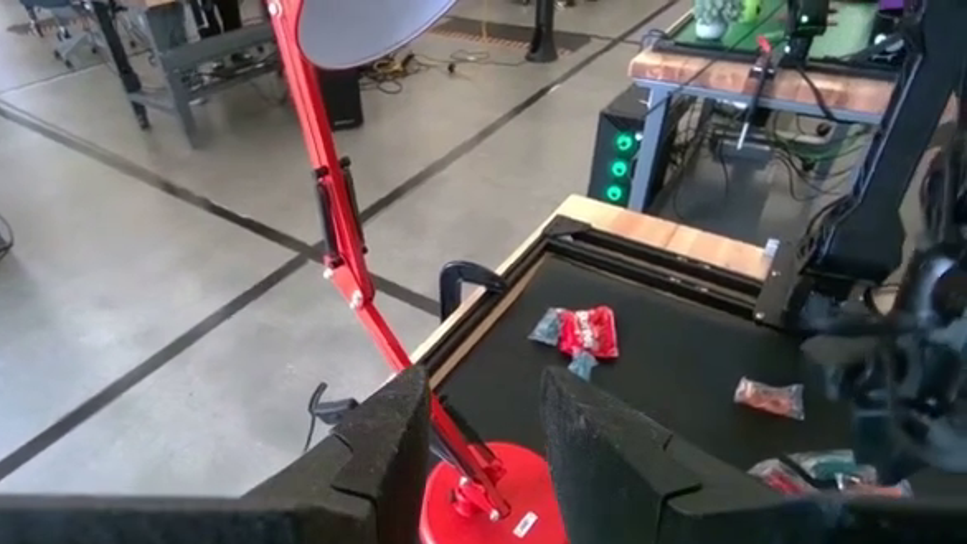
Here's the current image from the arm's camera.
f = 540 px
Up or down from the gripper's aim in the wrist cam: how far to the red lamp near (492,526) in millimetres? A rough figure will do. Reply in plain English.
Viewed through the wrist-mounted camera, the red lamp near (492,526) is displaced vertically from the gripper's boresight by 301 millimeters down.
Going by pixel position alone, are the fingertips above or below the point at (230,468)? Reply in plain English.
In the photo, the fingertips are above the point at (230,468).
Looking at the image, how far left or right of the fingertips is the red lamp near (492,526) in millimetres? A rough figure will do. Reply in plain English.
The left/right gap between the gripper fingers and the red lamp near (492,526) measures 34 millimeters right.
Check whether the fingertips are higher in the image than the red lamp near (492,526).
Yes.
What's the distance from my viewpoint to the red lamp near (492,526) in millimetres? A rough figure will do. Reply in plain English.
Looking through the camera, the red lamp near (492,526) is about 482 millimeters away.
